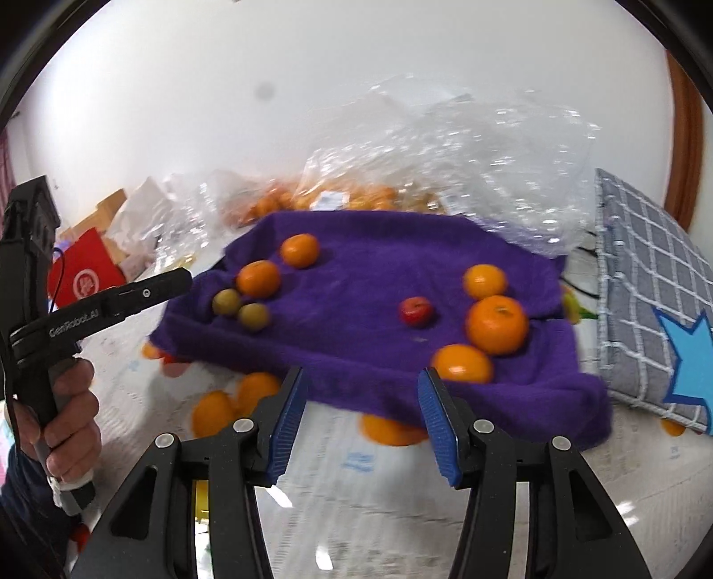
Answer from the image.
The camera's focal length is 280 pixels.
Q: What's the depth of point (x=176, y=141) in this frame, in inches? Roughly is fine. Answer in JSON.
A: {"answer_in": 19}
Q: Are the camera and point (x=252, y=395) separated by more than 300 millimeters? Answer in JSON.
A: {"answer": false}
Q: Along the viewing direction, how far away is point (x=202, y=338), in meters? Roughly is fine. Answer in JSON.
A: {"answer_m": 0.19}
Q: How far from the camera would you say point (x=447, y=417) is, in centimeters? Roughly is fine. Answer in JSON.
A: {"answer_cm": 8}
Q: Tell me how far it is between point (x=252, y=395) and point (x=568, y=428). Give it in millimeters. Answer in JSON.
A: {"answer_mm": 190}
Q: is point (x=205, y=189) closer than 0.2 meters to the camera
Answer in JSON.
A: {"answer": false}
